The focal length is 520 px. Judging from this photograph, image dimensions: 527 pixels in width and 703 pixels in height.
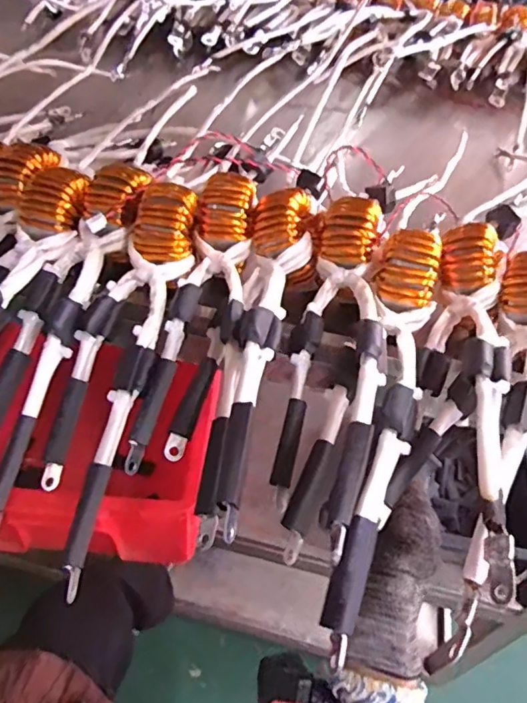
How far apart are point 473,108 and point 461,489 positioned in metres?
0.562

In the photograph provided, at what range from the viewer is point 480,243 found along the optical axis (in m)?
0.387

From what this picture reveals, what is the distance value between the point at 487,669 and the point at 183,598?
66.0 centimetres

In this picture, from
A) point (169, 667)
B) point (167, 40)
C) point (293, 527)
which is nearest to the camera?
point (293, 527)

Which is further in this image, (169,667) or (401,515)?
(169,667)

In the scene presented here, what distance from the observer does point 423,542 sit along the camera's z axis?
32.6 centimetres

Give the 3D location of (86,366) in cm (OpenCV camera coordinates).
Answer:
(-12.4, 1.0, 36.4)

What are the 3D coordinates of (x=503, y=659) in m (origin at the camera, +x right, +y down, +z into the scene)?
(0.503, 0.646, 1.095)

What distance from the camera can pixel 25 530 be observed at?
0.588m

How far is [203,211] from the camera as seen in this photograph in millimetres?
407

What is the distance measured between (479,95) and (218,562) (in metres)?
0.972

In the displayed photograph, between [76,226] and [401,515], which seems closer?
[401,515]

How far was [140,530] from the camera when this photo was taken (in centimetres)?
58.6

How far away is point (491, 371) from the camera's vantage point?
0.319 meters

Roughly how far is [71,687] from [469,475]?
0.587m

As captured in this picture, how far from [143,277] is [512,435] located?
266mm

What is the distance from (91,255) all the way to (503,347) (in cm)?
29.7

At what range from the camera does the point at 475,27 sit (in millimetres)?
764

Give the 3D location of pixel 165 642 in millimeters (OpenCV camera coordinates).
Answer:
(-207, 613, 1097)

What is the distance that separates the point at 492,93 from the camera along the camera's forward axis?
742mm

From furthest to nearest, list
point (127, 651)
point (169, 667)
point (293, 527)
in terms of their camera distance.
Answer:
point (169, 667) → point (127, 651) → point (293, 527)

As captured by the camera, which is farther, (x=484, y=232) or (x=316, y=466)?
(x=484, y=232)

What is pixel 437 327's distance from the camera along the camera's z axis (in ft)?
1.266
